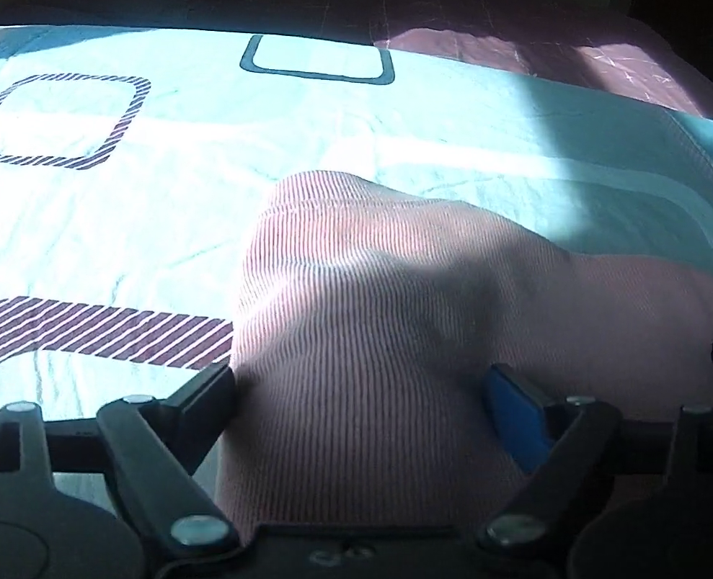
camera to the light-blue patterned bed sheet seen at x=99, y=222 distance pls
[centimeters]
about 21.5 cm
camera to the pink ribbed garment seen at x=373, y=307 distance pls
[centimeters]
about 14.1 cm
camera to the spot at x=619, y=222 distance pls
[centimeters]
about 26.5 cm
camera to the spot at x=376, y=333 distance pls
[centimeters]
about 13.7 cm
